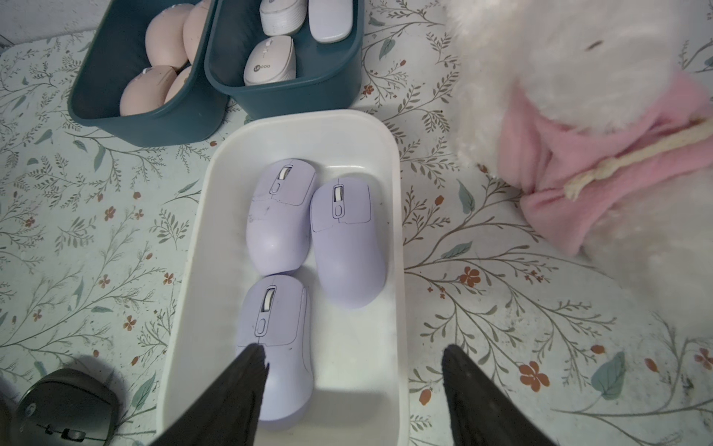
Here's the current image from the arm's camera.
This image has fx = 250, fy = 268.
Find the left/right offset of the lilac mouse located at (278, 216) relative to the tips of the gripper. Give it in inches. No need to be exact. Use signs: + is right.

-3

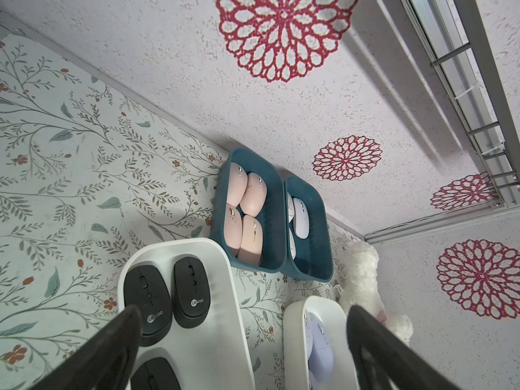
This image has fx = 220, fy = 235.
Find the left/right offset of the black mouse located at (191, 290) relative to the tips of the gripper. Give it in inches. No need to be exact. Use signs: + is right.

-3

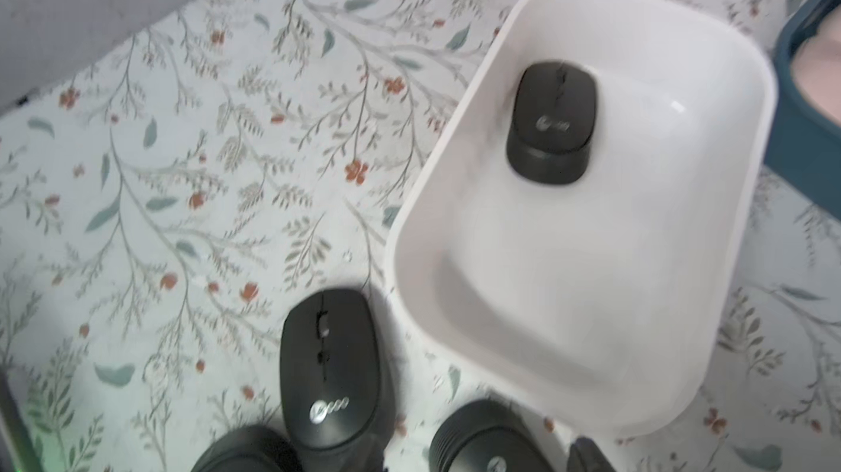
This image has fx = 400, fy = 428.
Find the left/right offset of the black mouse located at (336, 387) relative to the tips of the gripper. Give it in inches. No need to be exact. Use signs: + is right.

-3

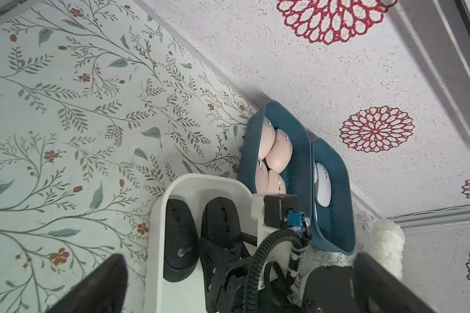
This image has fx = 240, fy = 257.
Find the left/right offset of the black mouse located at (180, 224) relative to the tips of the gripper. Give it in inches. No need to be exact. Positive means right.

-3

